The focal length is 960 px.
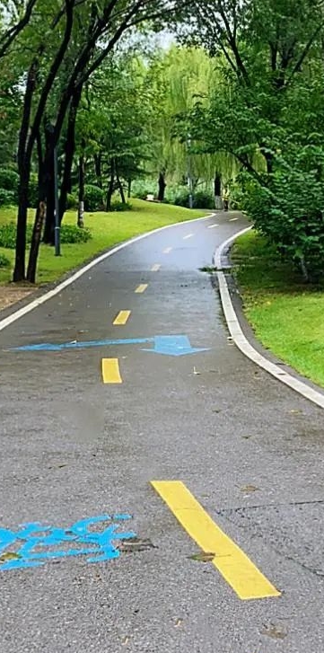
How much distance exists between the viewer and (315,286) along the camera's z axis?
18.4 metres

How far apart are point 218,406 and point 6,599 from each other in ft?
13.2

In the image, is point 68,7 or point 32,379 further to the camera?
point 68,7

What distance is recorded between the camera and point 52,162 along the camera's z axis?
90.2 feet

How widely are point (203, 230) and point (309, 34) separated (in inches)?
613

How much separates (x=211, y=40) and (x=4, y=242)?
905 cm

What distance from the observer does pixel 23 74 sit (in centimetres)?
2698

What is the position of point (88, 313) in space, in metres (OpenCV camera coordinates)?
(-1.16, -0.21, 15.29)

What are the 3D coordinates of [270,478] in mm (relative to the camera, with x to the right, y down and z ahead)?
(611, 844, 5545)

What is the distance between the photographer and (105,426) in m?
7.01

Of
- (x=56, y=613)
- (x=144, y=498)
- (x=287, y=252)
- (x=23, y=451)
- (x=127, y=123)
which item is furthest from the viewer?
(x=127, y=123)

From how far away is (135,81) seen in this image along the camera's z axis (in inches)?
1445

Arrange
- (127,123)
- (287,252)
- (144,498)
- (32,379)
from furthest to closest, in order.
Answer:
(127,123)
(287,252)
(32,379)
(144,498)

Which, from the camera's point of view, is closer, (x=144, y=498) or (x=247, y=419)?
(x=144, y=498)

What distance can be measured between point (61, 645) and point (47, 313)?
12133 mm

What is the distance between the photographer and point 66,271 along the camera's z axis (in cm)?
2355

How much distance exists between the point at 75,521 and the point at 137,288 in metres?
14.6

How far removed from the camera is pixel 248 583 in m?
3.98

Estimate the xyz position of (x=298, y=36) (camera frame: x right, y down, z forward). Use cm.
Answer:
(358, -758, 2452)

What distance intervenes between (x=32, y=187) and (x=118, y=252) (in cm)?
1312

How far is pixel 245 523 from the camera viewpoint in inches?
186

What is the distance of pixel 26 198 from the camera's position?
817 inches

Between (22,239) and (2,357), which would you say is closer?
(2,357)
